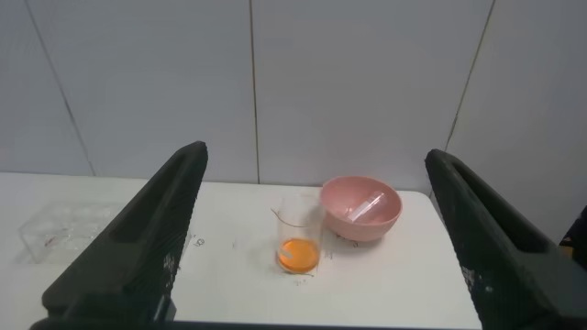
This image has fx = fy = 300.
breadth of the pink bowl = 14.0 centimetres
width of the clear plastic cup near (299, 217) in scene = 7.2 centimetres
